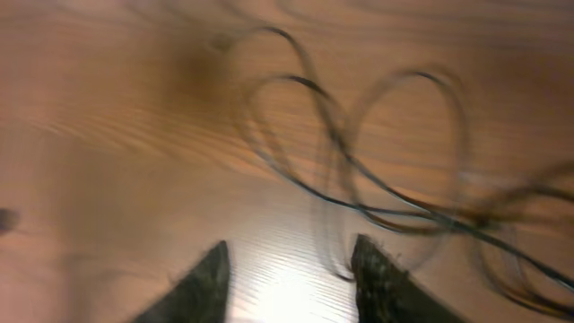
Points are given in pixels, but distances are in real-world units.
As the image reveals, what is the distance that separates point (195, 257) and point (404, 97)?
350 millimetres

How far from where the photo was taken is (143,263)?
17.35 inches

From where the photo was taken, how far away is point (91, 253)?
0.476m

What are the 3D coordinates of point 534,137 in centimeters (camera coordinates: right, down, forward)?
(26.2, -2.4, 30.1)

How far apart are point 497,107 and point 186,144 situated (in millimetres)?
400

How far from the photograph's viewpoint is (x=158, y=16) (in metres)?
0.479

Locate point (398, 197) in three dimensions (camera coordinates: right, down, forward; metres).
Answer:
(0.132, 0.043, 0.336)

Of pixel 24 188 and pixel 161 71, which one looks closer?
pixel 161 71

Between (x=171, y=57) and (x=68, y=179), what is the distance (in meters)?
0.286

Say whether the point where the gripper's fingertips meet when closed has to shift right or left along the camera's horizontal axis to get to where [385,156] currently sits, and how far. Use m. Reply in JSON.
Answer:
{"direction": "right", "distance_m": 0.120}

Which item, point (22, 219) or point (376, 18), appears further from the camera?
point (22, 219)

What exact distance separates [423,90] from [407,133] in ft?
0.176

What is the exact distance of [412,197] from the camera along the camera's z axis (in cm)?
33.2

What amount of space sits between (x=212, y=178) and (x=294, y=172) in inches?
4.84

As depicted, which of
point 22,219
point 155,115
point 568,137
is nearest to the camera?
point 568,137

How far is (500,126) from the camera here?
311 millimetres

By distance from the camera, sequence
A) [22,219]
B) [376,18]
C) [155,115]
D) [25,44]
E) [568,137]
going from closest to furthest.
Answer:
1. [568,137]
2. [376,18]
3. [155,115]
4. [22,219]
5. [25,44]

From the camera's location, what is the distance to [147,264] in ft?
1.440

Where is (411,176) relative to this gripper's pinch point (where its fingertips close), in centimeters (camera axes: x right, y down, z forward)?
(14.6, -1.6, 24.0)

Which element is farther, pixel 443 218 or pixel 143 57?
pixel 143 57

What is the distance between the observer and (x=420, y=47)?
0.345m

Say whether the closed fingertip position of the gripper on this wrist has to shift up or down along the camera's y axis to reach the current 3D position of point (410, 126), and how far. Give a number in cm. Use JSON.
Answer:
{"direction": "up", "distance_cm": 7.4}

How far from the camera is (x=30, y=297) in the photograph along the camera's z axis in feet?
1.677

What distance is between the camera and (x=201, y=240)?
413mm

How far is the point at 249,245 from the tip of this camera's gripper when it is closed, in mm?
308

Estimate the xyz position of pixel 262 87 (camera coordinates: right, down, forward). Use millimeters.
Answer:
(-31, -101, 406)

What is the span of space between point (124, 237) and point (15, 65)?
0.448 meters
